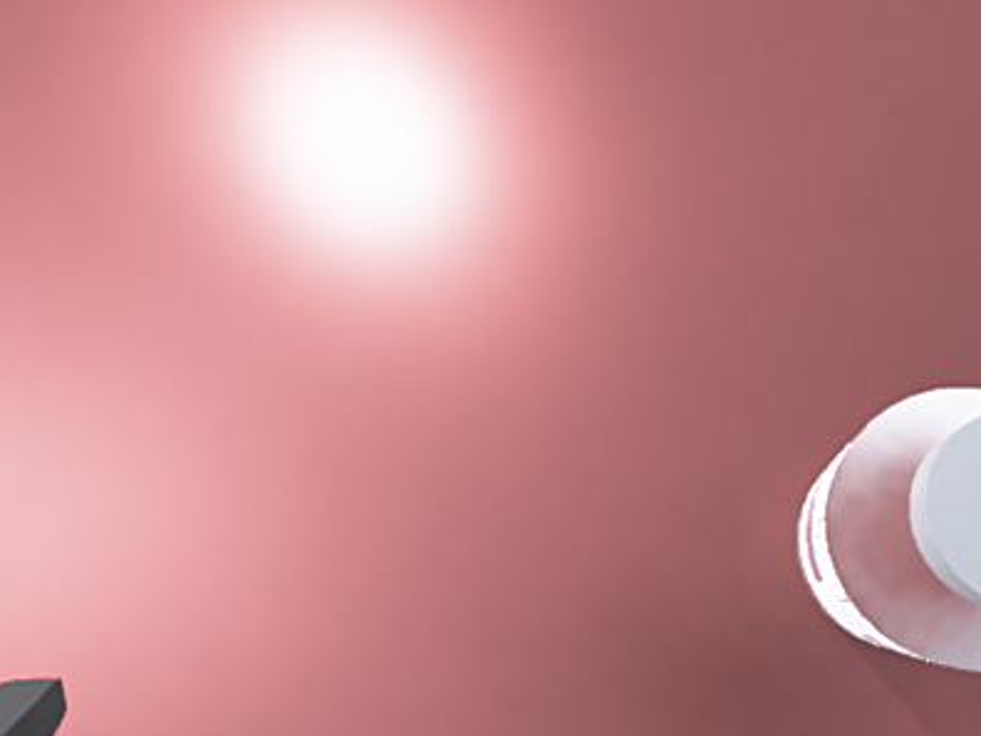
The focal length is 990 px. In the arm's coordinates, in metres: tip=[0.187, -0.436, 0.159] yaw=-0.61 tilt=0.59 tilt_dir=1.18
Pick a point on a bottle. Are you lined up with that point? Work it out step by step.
Bottle: pixel (972, 529)
Going straight down, the gripper lands at: (664, 627)
Error right in the picture ≈ 0.052 m
Error up in the picture ≈ 0.017 m
Picture right, in the arm's axes = (cos(yaw), sin(yaw)) = (cos(-0.61), sin(-0.61)) = (0.820, -0.573)
Picture up, in the arm's axes = (-sin(yaw), cos(yaw)) = (0.573, 0.820)
Move = error right * picture right + error up * picture up = 0.052 * (0.820, -0.573) + 0.017 * (0.573, 0.820) = (0.052, -0.016) m
Target = tip + move = (0.187, -0.436) + (0.052, -0.016) = (0.239, -0.452) m
Length of the move = sqrt(0.052^2 + (-0.016)^2) = 0.054 m
Lined up (within 0.02 m)? 0.054 >= 0.02, so no
